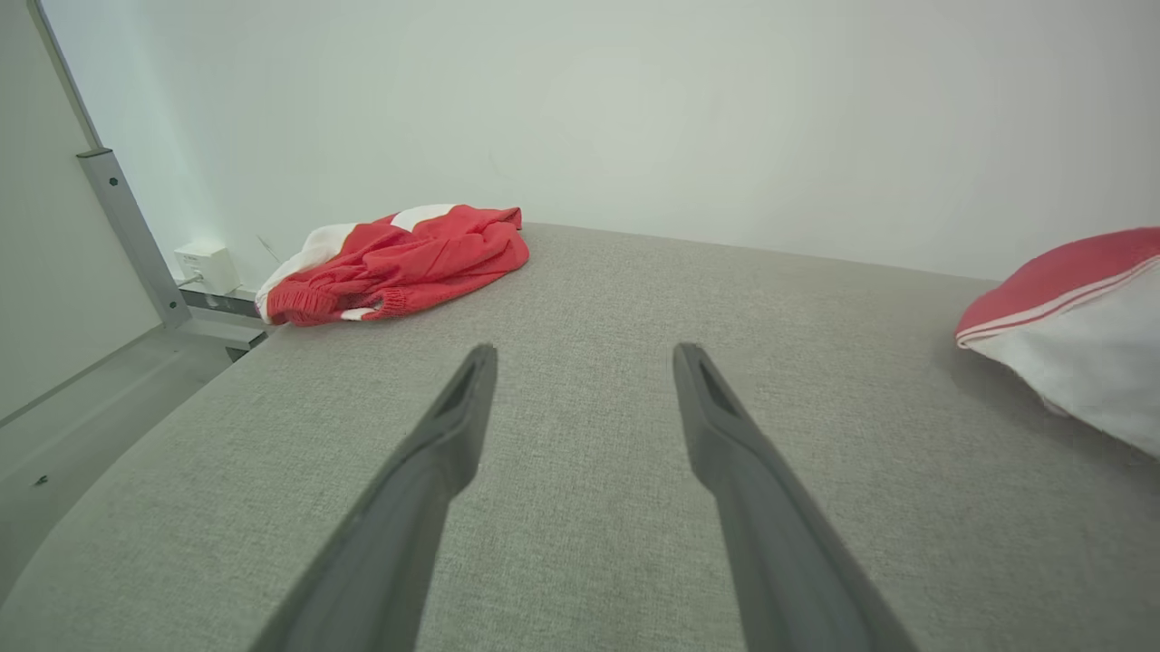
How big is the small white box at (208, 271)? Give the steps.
True size: about 10.2 cm
Opposite edges: (196, 243), (219, 295)
Size in the image = sqrt((219 - 196)^2 + (295 - 243)^2) = 57 px
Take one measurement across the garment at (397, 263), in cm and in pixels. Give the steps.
True size: about 20.5 cm
Opposite edges: (258, 292), (521, 238)
Size in the image = sqrt((521 - 258)^2 + (292 - 238)^2) = 268 px
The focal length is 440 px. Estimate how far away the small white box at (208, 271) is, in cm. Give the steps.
Distance = focal length * true size / size in the image = 440 * 10.2 / 57 = 78.7 cm
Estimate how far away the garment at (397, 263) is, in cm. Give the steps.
Distance = focal length * true size / size in the image = 440 * 20.5 / 268 = 33.7 cm
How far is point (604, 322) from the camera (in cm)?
31.5
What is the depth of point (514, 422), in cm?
24.0
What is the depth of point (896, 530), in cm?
19.6
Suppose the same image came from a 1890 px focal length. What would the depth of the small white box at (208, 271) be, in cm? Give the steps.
Distance = focal length * true size / size in the image = 1890 * 10.2 / 57 = 338.2 cm
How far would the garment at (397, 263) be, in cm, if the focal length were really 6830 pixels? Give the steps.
Distance = focal length * true size / size in the image = 6830 * 20.5 / 268 = 522.4 cm
